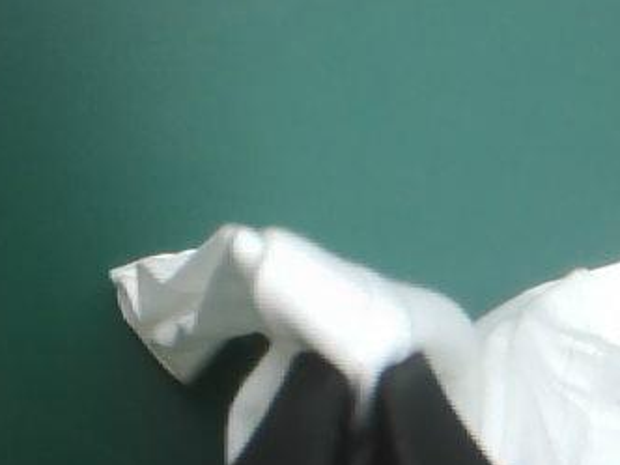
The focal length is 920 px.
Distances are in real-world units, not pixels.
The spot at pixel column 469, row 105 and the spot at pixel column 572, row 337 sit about 96mm from each other.
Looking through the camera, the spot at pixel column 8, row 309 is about 324mm away.
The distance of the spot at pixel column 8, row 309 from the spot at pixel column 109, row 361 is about 40mm.
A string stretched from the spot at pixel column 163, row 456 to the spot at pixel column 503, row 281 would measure 127mm.
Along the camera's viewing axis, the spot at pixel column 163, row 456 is 303mm out.
